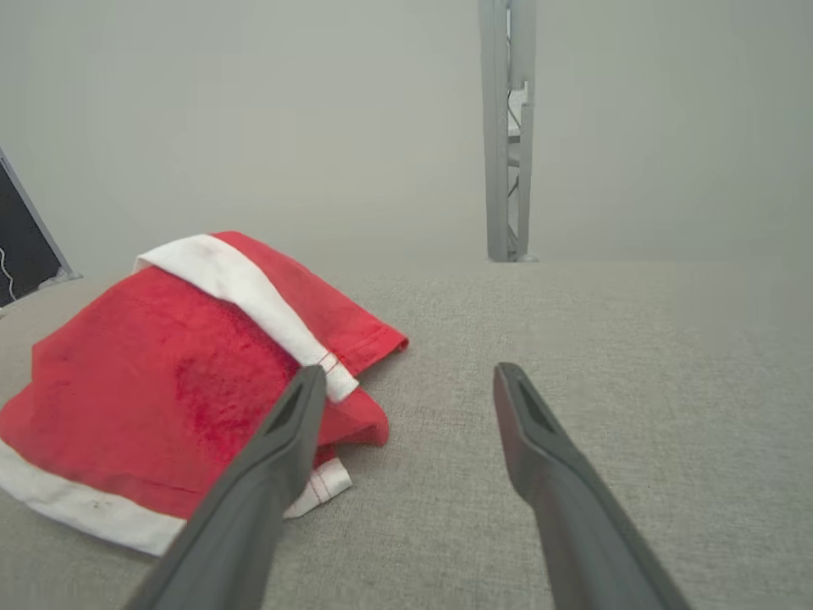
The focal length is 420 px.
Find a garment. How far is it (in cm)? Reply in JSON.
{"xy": [164, 369], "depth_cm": 15.9}
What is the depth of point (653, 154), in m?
0.577
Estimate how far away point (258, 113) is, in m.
0.673
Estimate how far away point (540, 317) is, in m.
0.310
